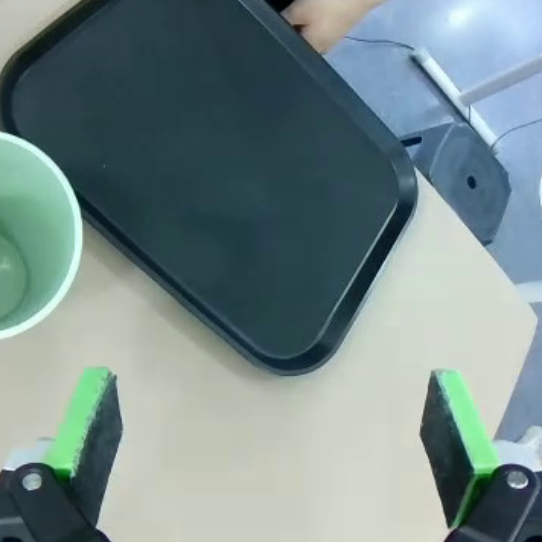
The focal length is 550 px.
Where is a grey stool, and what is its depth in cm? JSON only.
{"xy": [455, 160], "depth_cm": 131.3}
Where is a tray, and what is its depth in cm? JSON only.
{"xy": [219, 153], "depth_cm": 44.3}
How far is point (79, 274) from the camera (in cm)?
37.3
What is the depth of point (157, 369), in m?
0.388
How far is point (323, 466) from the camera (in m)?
0.440
